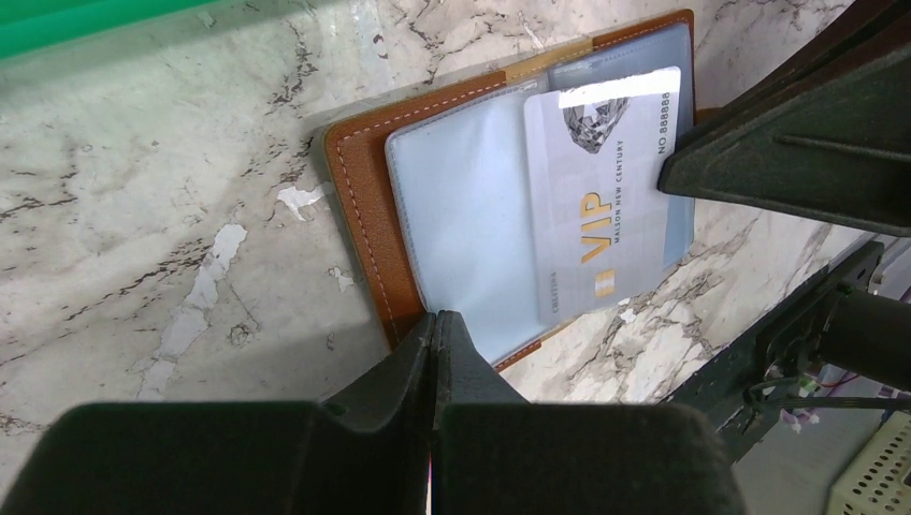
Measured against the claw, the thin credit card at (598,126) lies right.
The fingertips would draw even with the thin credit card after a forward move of 1.8 in.
